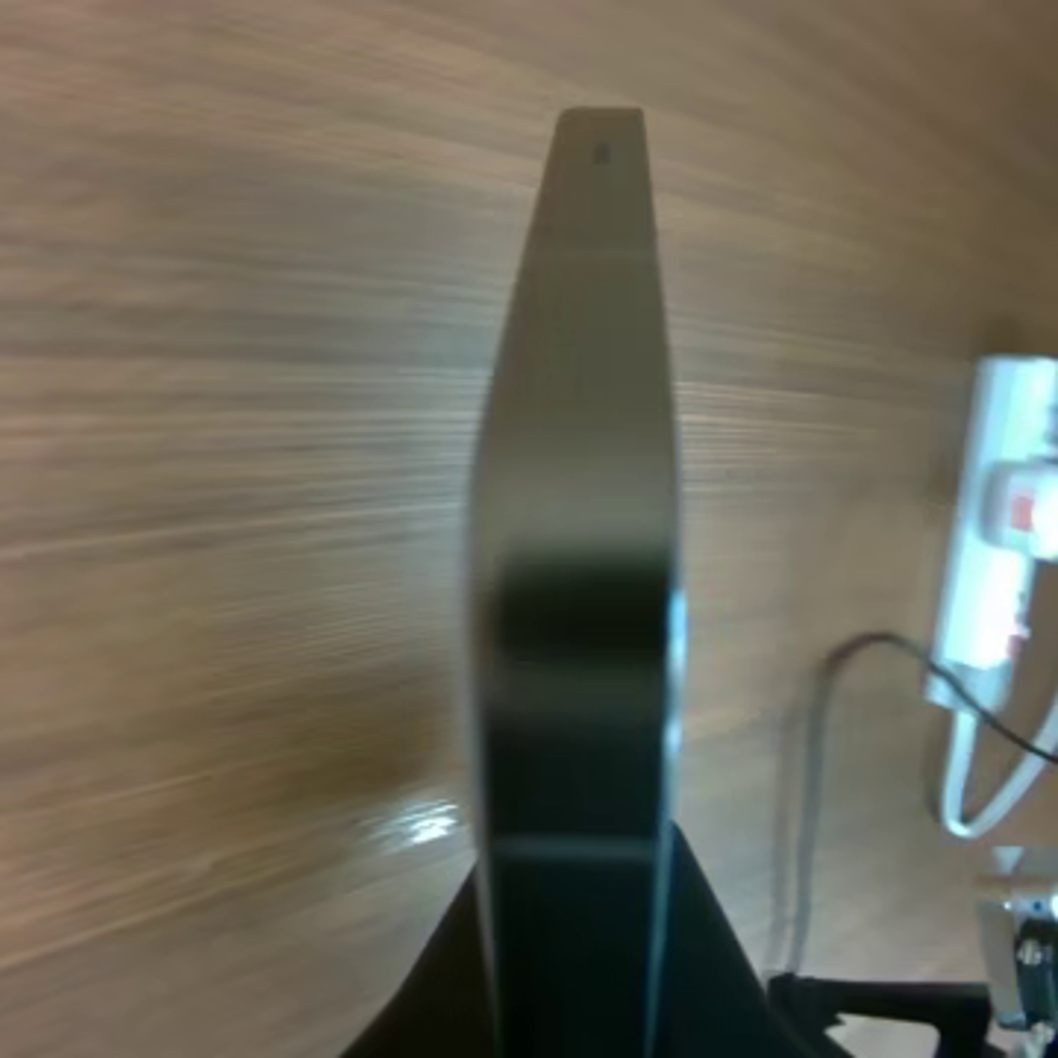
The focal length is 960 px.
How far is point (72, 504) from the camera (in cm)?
23.0
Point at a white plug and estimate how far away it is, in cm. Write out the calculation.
Location: (1041, 518)
Edge pixels: (1038, 559), (1047, 463)
Size in pixels = sqrt((1047 - 1038)**2 + (559 - 463)**2) = 96 px
Real size ~ 5.1 cm
Distance = focal length * real size / size in pixels = 960 * 5.1 / 96 = 51.0 cm
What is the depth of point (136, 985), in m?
0.26
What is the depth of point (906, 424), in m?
0.48
